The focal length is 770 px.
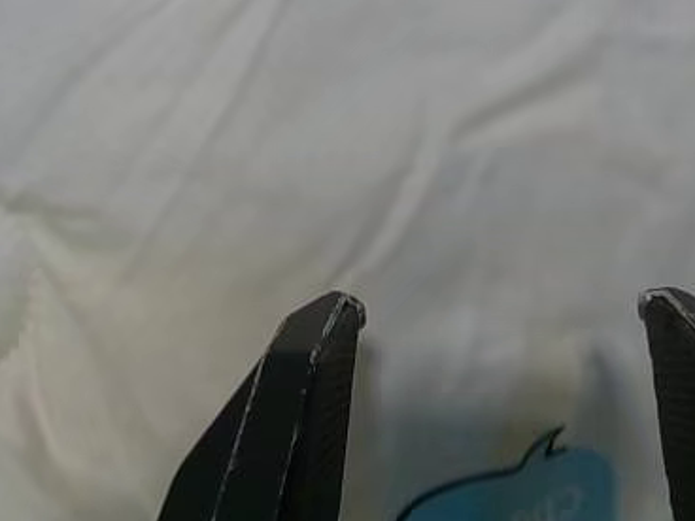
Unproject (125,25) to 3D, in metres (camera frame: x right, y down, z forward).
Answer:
(-0.040, -0.043, 0.144)

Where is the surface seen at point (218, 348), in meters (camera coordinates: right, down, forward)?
(-0.021, 0.015, 0.136)

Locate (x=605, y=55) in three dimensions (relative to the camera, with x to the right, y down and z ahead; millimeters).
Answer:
(53, -42, 150)

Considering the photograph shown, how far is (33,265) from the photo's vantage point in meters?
0.137

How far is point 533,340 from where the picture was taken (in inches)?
5.82

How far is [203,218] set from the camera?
137 millimetres

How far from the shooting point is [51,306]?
0.446ft

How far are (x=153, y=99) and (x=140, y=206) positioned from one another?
0.064 ft

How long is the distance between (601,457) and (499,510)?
24 millimetres

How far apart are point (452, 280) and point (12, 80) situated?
0.086m

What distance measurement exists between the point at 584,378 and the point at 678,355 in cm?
5.6

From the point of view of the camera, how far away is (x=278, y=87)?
14.1 cm

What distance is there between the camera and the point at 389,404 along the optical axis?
14.5 centimetres

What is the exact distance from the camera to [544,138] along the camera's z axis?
0.146 metres

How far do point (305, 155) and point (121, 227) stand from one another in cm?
3.3

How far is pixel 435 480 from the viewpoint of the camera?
15.1 cm

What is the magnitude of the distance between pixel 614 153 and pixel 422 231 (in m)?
0.044

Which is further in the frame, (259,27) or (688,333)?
(259,27)

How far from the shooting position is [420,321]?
14.4cm
